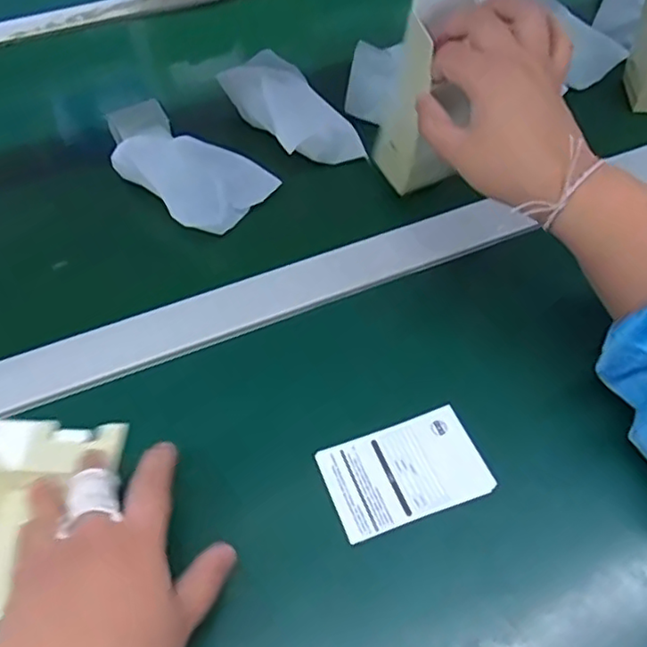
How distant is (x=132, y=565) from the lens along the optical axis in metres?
0.275

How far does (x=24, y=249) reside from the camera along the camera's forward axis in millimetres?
526

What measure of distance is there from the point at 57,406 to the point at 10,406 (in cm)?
2.8

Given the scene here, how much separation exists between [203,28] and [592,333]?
60.2 cm

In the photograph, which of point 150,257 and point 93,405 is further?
point 150,257

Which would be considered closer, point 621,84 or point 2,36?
point 621,84

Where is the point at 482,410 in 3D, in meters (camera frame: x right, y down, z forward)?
(0.121, 0.066, 0.484)

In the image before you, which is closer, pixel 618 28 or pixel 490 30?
pixel 490 30

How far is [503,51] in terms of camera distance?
1.200 feet

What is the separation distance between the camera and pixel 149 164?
0.474 meters

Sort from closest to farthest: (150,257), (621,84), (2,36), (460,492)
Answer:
(460,492)
(150,257)
(621,84)
(2,36)

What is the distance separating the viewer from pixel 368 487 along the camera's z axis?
35.8 centimetres

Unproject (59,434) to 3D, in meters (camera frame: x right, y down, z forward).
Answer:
(-0.156, 0.066, 0.378)

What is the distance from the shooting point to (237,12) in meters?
0.757

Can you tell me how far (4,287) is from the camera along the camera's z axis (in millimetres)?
508

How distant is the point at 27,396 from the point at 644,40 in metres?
0.567

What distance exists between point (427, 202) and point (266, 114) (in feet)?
0.501

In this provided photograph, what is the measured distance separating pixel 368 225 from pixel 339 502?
229mm

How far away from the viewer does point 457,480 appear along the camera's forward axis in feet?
1.177

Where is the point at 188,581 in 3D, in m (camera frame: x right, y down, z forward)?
(-0.062, 0.119, 0.293)

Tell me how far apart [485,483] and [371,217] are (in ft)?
0.751

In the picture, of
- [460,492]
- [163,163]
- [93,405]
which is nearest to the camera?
[460,492]

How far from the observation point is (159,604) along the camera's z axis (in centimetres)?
27.1
